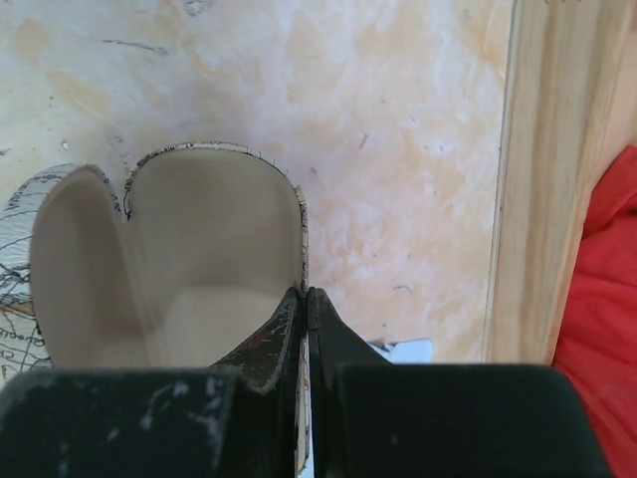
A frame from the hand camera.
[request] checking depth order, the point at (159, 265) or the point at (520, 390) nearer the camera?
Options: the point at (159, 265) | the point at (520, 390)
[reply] the point at (520, 390)
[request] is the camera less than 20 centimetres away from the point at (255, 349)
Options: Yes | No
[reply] Yes
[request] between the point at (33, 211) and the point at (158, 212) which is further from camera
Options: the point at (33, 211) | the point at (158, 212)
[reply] the point at (158, 212)
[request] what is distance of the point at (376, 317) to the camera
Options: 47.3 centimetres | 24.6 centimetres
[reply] 24.6 centimetres
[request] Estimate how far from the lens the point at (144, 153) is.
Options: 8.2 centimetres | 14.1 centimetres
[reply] 14.1 centimetres
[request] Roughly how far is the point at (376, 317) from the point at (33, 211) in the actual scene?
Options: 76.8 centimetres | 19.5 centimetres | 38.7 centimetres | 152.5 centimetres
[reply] 19.5 centimetres
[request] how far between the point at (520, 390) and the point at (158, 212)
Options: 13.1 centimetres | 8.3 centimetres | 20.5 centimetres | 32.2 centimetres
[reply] 13.1 centimetres
